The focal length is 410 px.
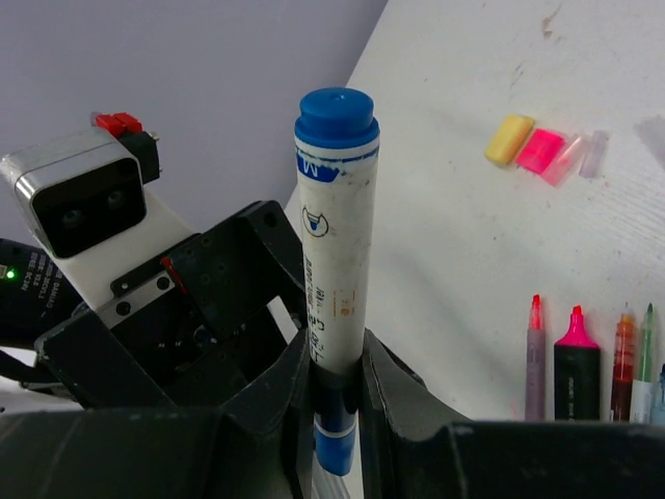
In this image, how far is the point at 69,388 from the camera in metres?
0.146

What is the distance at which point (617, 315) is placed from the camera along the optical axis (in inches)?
10.06

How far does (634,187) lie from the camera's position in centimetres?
26.4

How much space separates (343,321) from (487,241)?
10.97 inches

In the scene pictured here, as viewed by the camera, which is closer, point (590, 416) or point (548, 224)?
point (590, 416)

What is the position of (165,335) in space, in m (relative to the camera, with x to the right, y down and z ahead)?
(-0.082, 0.037, 0.190)

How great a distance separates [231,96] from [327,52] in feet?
0.532

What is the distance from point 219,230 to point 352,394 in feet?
0.381

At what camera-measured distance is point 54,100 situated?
0.521 m

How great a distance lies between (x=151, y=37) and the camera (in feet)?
1.725

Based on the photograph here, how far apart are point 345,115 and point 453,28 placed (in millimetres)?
459

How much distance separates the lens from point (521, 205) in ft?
1.078

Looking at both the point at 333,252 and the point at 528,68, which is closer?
the point at 333,252

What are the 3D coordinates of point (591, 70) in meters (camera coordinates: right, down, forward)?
(0.190, -0.141, 0.306)

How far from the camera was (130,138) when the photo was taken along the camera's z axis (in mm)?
168

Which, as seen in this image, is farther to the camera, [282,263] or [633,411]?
[633,411]

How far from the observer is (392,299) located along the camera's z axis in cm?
42.5

